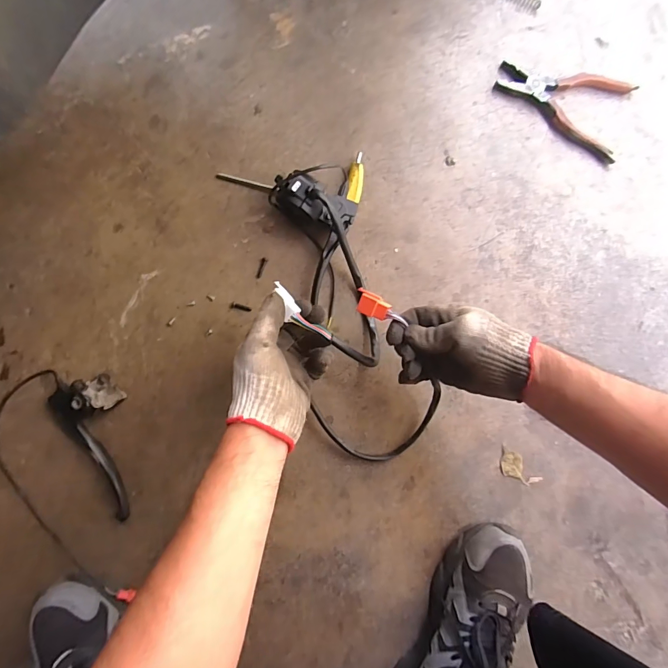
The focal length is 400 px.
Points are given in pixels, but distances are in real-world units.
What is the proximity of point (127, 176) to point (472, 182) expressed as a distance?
0.44 metres

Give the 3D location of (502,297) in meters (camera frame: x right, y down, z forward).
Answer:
(0.226, -0.050, 0.537)

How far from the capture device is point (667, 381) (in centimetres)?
56.2

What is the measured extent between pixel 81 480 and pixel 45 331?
0.608 ft

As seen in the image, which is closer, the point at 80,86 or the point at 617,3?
the point at 80,86

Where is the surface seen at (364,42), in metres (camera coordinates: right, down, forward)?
(0.039, -0.383, 0.524)

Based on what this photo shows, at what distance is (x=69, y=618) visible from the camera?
445 millimetres

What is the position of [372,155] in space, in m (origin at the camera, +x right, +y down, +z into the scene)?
(0.050, -0.234, 0.523)

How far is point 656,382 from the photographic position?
1.829ft

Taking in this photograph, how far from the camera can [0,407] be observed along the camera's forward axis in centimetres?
48.3

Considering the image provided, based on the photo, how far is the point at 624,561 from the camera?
0.56m

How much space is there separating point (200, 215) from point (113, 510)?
0.37 m

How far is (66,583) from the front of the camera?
18.11 inches

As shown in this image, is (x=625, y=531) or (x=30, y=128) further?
(x=625, y=531)

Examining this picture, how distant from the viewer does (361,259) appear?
52.1 cm

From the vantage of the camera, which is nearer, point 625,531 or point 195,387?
point 195,387

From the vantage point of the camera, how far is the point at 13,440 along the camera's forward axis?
48.1cm

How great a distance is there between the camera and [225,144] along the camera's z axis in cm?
50.8

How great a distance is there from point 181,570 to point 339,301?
0.33 m

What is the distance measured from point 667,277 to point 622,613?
474 mm

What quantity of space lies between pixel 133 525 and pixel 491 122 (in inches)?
27.15
